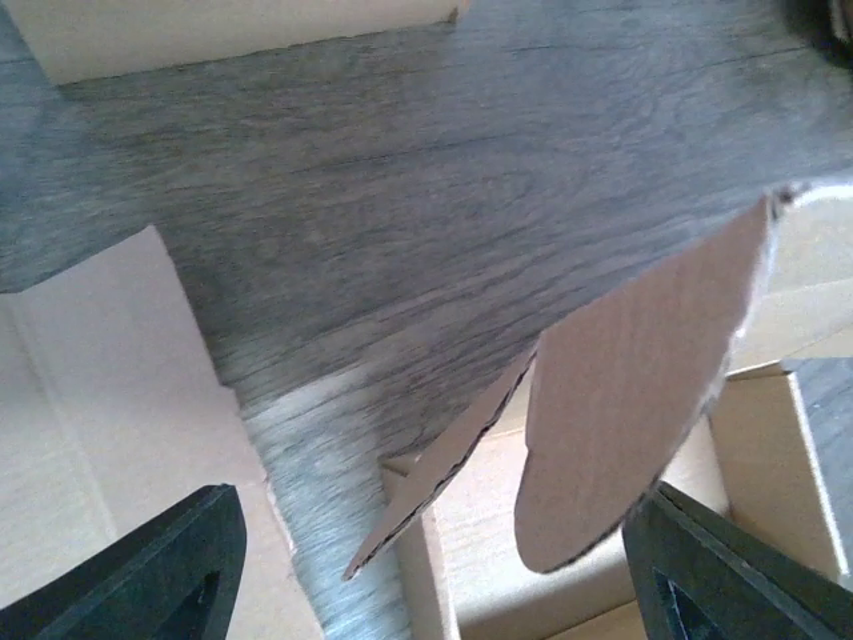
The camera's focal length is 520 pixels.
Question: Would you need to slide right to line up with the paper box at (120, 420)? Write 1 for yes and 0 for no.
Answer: 0

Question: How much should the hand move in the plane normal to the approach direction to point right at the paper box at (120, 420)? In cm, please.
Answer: 10.6 left, then 3.2 down

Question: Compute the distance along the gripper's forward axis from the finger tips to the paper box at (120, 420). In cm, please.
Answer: 7.3

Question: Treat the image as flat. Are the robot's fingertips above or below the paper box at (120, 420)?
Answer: below

